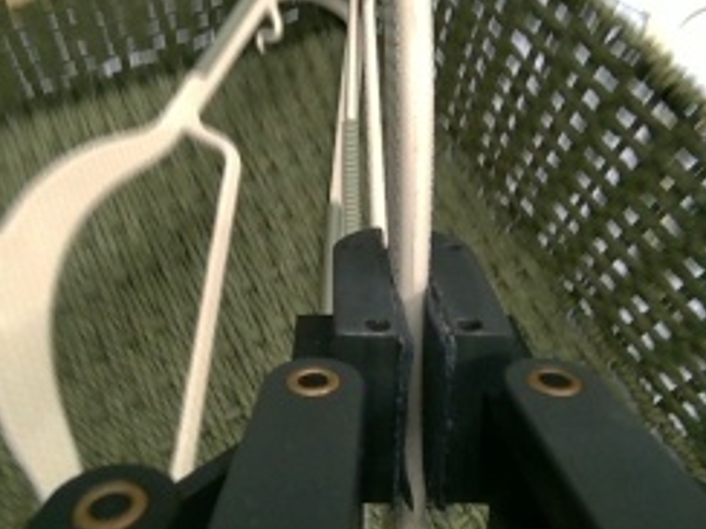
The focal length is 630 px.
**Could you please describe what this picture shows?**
A dark gripper is closed around a pale, slender piece among pale hangers in a green woven basket.

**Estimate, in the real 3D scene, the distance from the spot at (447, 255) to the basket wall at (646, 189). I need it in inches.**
Approx. 5.7 inches.

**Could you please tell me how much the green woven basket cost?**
Sorry, the photo can't show that.

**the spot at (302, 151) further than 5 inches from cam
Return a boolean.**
True

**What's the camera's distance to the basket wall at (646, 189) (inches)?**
Approx. 8.4 inches.

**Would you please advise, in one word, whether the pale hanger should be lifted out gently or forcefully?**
Gently

